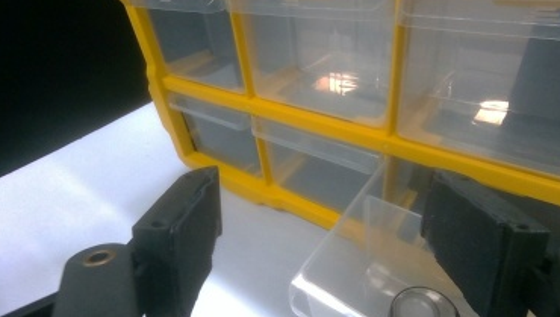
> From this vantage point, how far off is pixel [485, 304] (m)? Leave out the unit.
0.071
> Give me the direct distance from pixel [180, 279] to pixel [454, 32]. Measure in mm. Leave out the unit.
163
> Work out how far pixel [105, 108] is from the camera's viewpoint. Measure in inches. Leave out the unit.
20.9
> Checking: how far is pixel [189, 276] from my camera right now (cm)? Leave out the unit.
7.5
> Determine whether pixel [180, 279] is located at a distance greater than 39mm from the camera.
Yes.
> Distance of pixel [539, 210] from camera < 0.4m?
Yes.
